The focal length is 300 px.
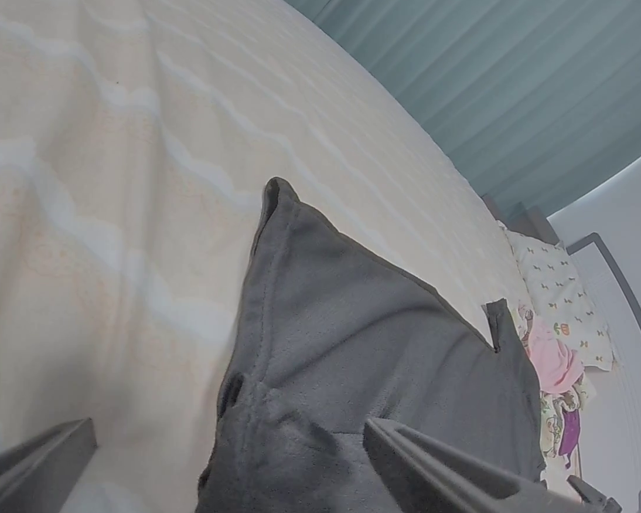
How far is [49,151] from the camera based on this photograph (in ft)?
0.292

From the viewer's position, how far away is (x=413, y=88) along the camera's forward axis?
1.411 meters

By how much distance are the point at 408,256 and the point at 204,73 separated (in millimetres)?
248

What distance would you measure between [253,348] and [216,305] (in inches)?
0.95

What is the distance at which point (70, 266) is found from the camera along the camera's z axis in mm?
80

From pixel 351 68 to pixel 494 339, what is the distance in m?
0.753

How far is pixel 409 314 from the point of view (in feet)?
0.769

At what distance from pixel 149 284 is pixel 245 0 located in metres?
0.698

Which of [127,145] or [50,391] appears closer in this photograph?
[50,391]

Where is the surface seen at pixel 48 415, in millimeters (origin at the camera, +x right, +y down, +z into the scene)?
(-73, 46, 55)

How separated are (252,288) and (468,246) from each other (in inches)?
21.71

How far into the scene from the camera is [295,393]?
0.397 feet

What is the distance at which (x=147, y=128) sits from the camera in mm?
132

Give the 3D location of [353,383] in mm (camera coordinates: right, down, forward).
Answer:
(19, 64, 152)

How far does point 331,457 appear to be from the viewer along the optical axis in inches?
4.73

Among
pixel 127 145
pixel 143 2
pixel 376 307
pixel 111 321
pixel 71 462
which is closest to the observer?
pixel 71 462

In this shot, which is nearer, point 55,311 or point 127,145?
point 55,311

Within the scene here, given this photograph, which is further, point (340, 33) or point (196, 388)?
point (340, 33)

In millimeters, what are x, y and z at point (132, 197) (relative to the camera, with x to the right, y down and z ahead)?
(-77, -26, 109)

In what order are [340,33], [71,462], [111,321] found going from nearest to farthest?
[71,462]
[111,321]
[340,33]

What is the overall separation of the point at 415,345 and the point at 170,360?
0.584 ft

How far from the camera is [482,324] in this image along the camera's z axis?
413 millimetres

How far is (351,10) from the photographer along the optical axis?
46.84 inches
